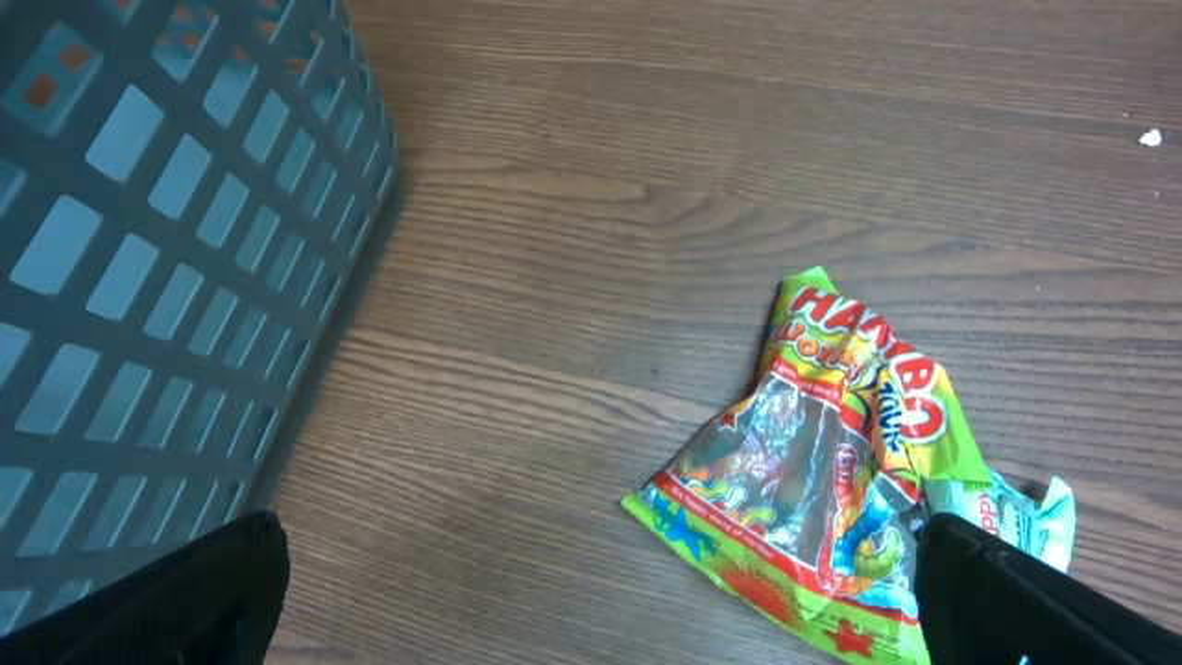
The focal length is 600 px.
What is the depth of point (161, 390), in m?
0.211
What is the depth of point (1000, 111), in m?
0.356
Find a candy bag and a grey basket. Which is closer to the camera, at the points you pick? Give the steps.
Candy bag: pixel (782, 501), depth: about 26.7 cm
Grey basket: pixel (198, 145), depth: about 19.6 cm
Compare the depths: 19.6 < 26.7
Closer to the camera: grey basket
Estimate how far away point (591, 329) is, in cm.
33.7
